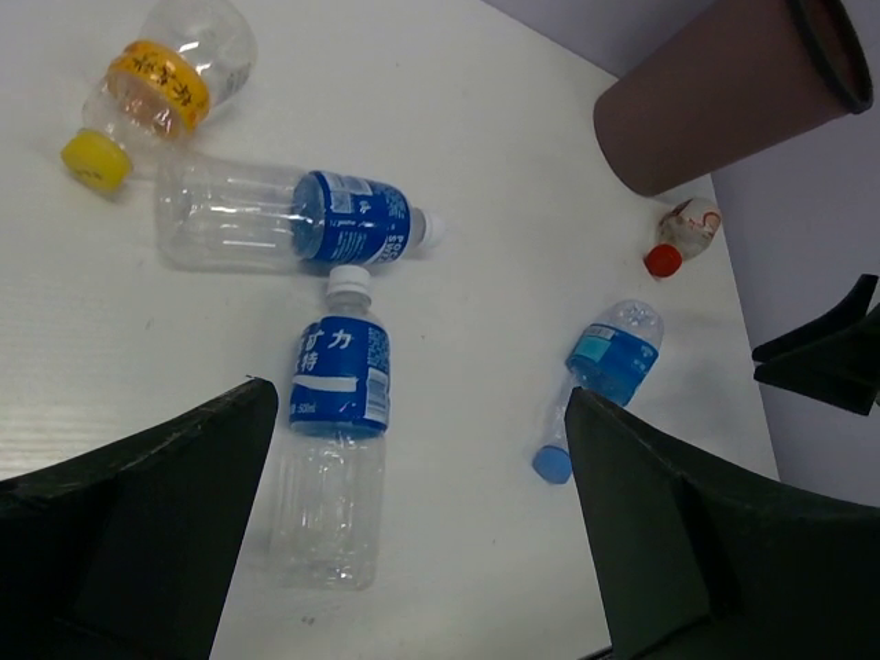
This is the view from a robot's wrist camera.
If this photo were flipped horizontally, which side would the blue-labelled bottle seen at (227, 216) be on, left or right?

right

Would pushing the Pocari Sweat bottle seen at (325, 532) toward the gripper mean moving it leftward in the camera's view?

no

Which side of the blue-labelled bottle seen at (227, 216) do I nudge, left or right, so it ends up farther from the middle of the image?

right

